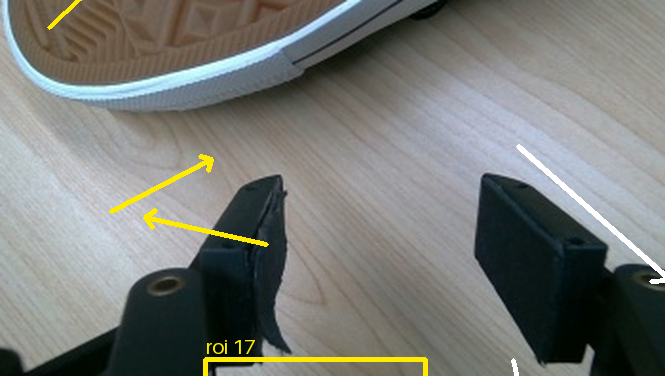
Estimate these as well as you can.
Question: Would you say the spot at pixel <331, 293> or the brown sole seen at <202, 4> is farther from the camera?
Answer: The spot at pixel <331, 293>.

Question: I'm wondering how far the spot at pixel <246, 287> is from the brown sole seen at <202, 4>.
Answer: Approximately 3.6 inches.

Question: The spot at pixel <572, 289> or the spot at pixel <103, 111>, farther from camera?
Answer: The spot at pixel <103, 111>.

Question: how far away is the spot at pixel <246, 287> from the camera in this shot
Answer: Approximately 2.8 inches.

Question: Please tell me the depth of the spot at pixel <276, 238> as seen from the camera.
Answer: Approximately 3.5 inches.

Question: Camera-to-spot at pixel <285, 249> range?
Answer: Approximately 3.9 inches.

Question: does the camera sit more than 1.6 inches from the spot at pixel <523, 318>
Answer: Yes.

